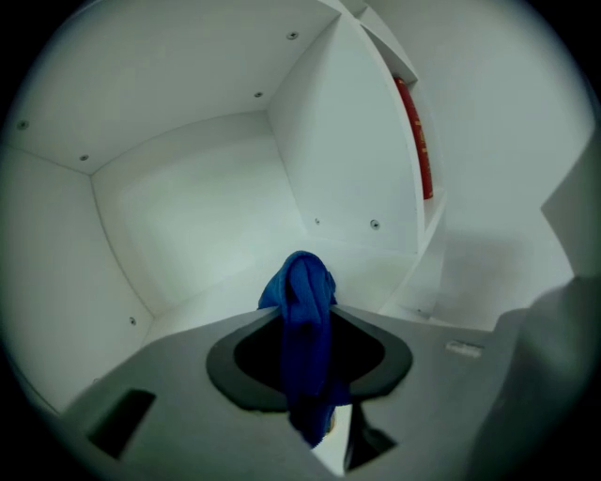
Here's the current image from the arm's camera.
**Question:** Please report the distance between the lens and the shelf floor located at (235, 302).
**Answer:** 19.1 centimeters

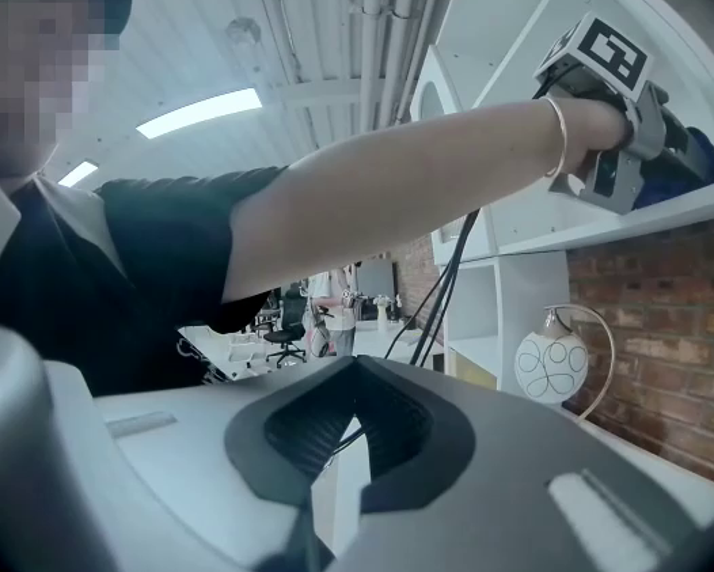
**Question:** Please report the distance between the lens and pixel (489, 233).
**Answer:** 35.9 centimeters

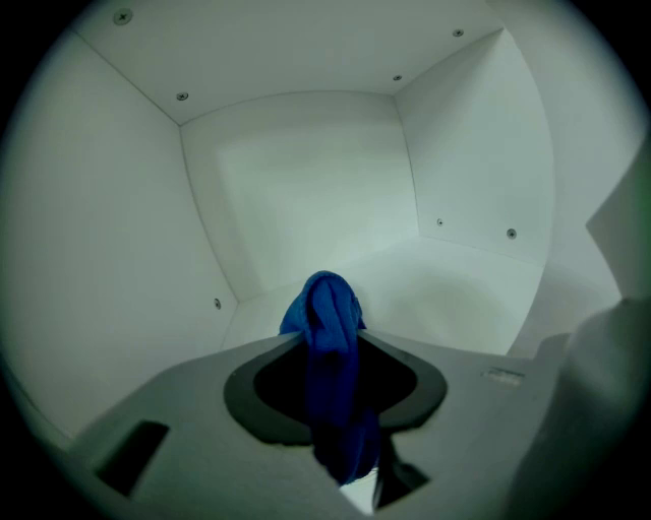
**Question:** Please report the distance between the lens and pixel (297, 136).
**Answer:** 19.5 centimeters

